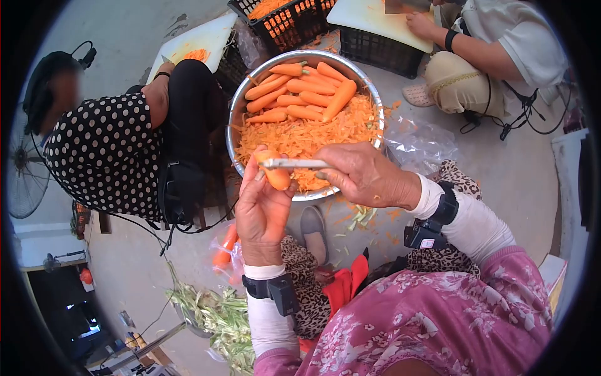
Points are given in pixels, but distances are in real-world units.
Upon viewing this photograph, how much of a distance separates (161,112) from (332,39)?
2.661 feet

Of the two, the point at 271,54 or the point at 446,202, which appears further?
the point at 271,54

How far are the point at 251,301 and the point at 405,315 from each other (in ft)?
0.76

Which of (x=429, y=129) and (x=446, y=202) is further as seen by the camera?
(x=429, y=129)

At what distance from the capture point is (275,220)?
0.27 m

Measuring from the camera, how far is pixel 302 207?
72.2cm

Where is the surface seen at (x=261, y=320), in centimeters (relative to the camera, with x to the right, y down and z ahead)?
(-6.5, 22.6, 25.3)

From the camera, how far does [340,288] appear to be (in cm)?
40.0

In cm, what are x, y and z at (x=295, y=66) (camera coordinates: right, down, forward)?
(-2.3, -43.4, 62.5)

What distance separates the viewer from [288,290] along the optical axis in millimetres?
225

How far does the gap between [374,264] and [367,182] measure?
2.025 ft

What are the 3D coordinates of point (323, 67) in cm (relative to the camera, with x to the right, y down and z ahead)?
(8.3, -42.7, 61.7)

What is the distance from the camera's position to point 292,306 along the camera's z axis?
0.782 feet

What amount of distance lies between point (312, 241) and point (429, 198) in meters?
0.52

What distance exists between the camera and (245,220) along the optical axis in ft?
0.78

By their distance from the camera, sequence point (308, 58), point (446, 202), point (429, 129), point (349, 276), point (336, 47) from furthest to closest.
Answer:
point (336, 47)
point (308, 58)
point (429, 129)
point (349, 276)
point (446, 202)

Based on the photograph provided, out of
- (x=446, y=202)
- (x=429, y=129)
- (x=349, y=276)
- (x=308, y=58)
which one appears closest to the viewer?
(x=446, y=202)

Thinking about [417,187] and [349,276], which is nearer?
[417,187]

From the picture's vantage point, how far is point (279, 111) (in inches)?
27.63

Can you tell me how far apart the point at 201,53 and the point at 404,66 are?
840mm

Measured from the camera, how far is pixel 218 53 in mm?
551

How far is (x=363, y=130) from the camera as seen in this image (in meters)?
0.57

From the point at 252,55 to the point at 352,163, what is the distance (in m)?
0.73
